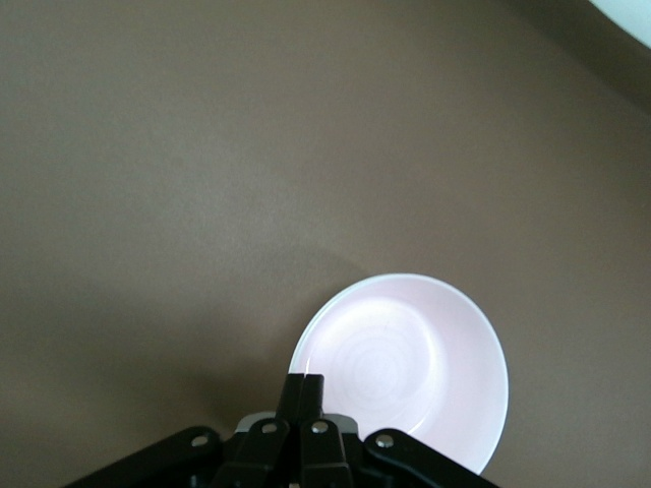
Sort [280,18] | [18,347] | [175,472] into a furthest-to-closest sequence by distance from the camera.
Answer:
[280,18] > [18,347] > [175,472]

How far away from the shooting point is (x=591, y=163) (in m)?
0.291

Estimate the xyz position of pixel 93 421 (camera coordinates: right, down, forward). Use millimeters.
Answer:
(-124, 91, 206)

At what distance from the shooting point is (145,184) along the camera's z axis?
0.220 meters

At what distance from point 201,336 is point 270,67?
6.50 inches

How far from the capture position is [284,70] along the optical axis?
24.2cm

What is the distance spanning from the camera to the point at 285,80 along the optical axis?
24.2 centimetres

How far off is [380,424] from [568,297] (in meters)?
0.163

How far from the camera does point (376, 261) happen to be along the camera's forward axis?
247 millimetres

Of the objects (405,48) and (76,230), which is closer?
(76,230)

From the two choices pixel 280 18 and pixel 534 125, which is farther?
pixel 534 125

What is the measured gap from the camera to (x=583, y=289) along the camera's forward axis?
282 mm

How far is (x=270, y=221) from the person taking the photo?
0.768ft

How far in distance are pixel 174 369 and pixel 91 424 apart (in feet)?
0.160

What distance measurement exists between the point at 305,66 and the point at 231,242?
0.119m

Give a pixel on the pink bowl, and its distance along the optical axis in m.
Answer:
(406,367), 0.234 m

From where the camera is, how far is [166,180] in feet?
0.730

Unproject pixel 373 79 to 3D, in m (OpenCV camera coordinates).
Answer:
(0.029, -0.110, 0.256)
